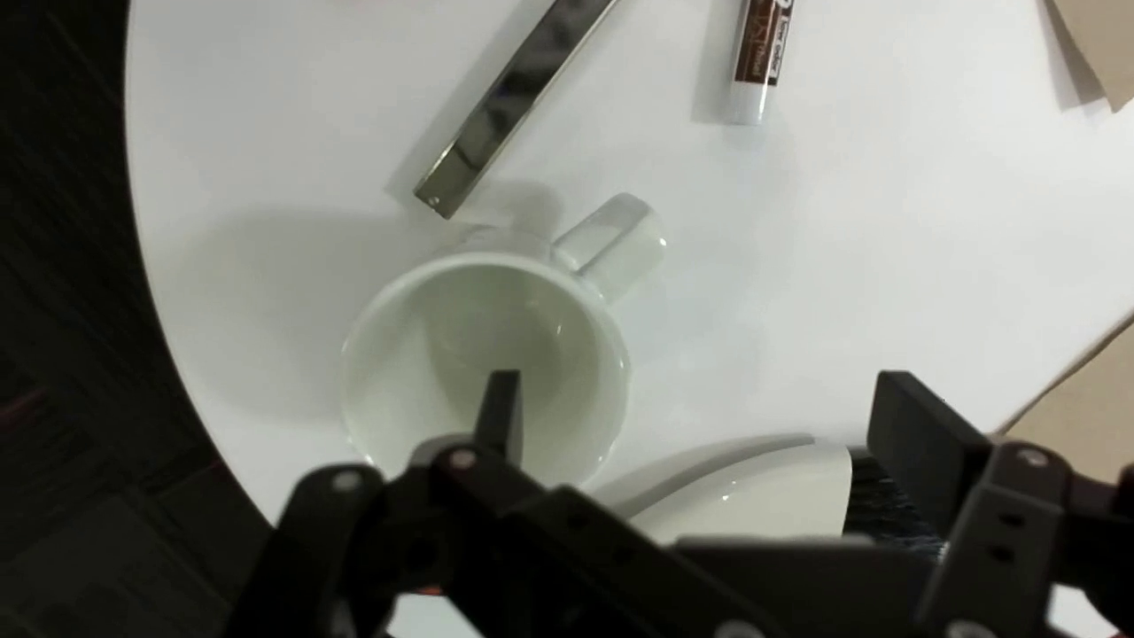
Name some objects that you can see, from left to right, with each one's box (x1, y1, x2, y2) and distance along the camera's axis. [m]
white mug: [342, 193, 665, 486]; 0.247 m
metal bar: [415, 0, 617, 219]; 0.241 m
white ceramic dish: [630, 442, 851, 544]; 0.297 m
marker pen: [728, 0, 794, 126]; 0.245 m
brown cardboard piece: [1006, 322, 1134, 483]; 0.319 m

